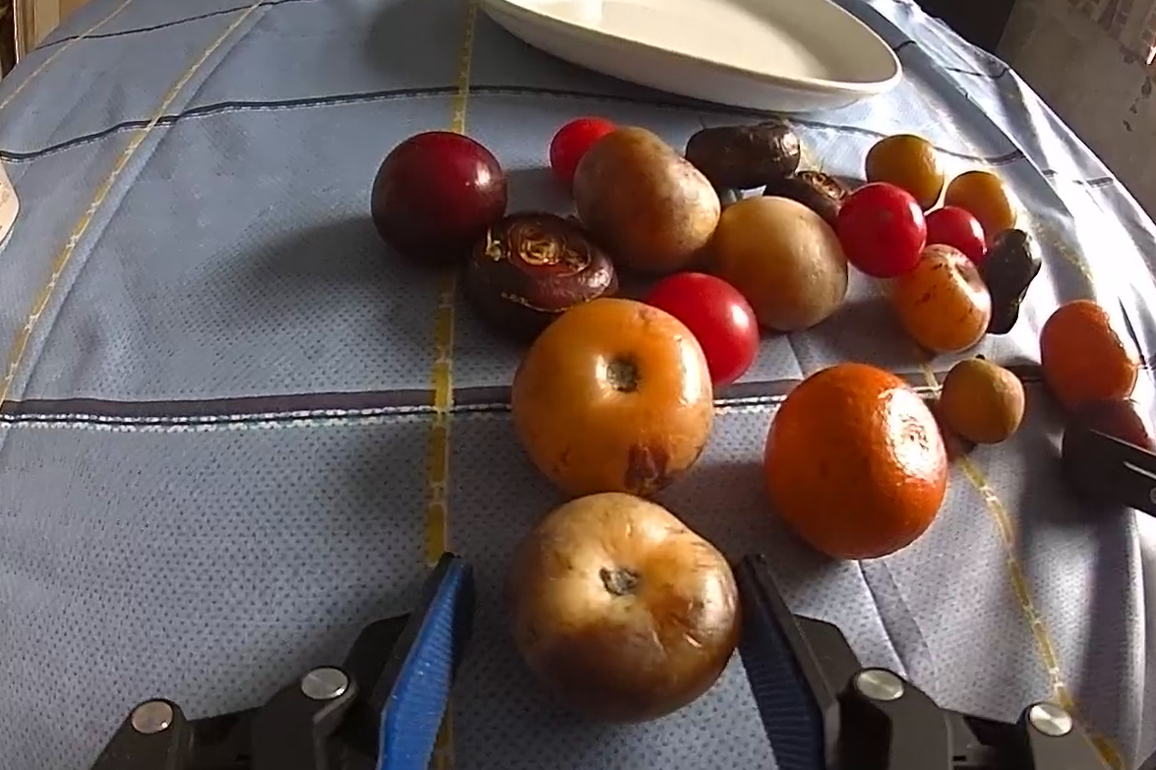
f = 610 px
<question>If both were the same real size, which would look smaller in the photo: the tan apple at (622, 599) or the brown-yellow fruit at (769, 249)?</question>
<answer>the brown-yellow fruit</answer>
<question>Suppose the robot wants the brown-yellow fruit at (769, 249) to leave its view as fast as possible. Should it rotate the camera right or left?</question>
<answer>left</answer>
